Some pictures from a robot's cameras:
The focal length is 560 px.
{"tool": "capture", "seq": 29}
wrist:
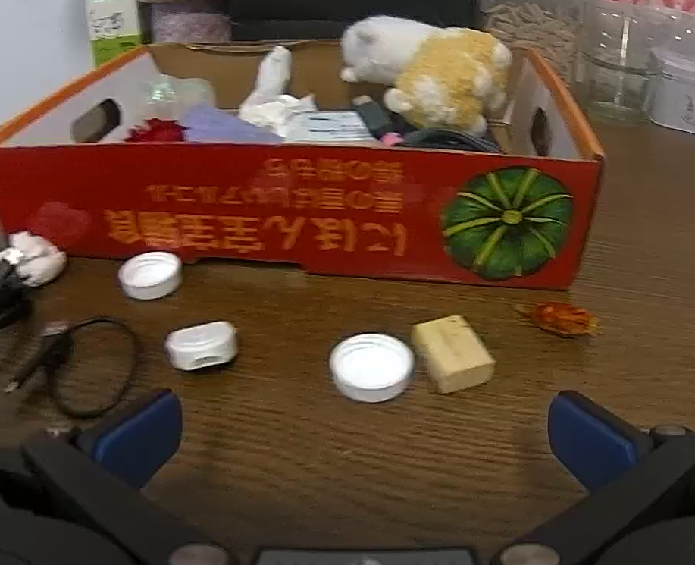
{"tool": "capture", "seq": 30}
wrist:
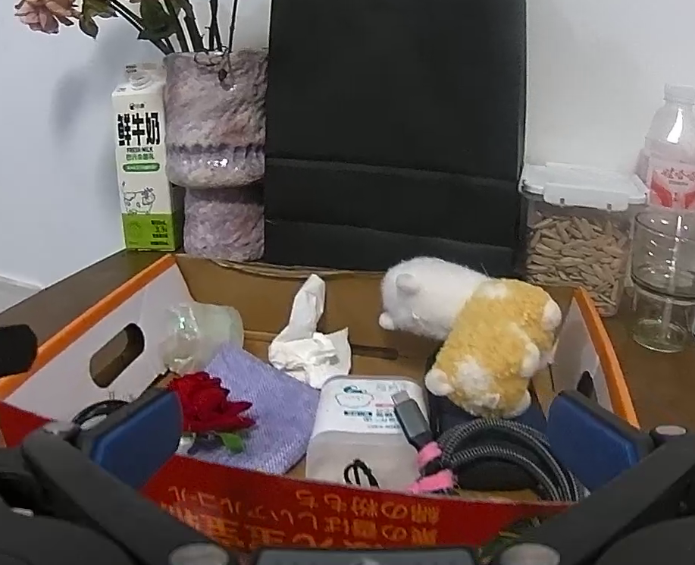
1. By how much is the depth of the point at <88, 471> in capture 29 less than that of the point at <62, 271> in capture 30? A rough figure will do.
85cm
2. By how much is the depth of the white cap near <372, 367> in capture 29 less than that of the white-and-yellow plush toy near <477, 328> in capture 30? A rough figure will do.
10cm
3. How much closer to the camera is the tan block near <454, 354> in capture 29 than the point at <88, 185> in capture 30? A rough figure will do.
61cm
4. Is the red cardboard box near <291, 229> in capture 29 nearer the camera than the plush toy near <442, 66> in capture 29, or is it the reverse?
The red cardboard box
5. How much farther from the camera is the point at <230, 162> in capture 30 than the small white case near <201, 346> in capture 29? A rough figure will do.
37cm
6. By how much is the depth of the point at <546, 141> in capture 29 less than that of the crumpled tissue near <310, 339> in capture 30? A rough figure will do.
10cm
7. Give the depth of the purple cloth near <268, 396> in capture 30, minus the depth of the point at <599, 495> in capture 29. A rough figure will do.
29cm
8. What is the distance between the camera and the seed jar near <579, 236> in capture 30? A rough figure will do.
Roughly 48cm
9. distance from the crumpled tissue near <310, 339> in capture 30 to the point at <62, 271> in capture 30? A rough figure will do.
Roughly 71cm
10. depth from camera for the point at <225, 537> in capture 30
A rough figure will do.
Roughly 25cm
